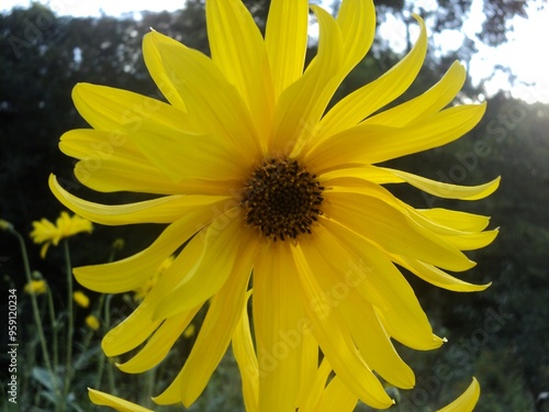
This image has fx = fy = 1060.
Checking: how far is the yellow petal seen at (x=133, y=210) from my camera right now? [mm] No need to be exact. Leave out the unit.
219
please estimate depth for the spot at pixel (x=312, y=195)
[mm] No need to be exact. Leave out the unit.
232
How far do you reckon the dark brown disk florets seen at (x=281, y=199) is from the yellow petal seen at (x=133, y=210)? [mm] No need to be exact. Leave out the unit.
35
